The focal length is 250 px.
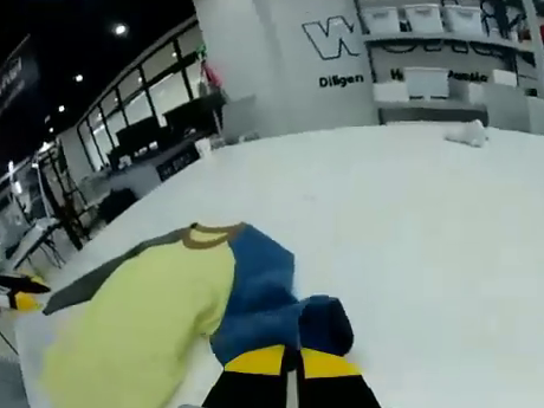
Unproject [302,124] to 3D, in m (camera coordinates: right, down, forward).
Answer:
(0.321, -0.878, 2.660)

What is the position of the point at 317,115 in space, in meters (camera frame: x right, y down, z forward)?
(0.472, -0.957, 2.542)

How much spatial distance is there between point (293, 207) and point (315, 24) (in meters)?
2.481

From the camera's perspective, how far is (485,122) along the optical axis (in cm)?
150.3

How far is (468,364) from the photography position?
0.126 m

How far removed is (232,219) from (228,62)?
8.254ft

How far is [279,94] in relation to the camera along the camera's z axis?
2.454 m

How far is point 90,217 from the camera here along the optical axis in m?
3.496

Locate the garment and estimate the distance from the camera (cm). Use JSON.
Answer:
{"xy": [148, 328], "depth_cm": 27.0}

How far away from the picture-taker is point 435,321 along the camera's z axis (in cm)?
17.9

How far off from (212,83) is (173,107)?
1.837 metres

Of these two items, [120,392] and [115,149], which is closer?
[120,392]

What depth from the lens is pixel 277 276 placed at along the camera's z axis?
291 millimetres

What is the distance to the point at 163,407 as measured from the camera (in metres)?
0.169

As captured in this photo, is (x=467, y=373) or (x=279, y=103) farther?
(x=279, y=103)

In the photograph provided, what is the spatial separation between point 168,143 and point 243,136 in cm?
87.3

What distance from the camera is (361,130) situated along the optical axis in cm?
84.4

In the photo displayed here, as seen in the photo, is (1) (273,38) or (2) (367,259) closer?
(2) (367,259)
